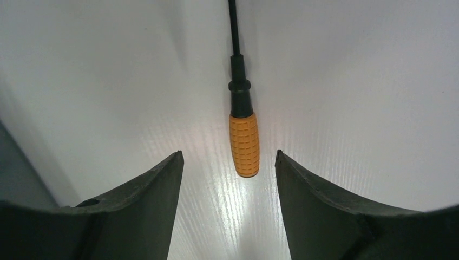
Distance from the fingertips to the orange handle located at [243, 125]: 2.9 cm.
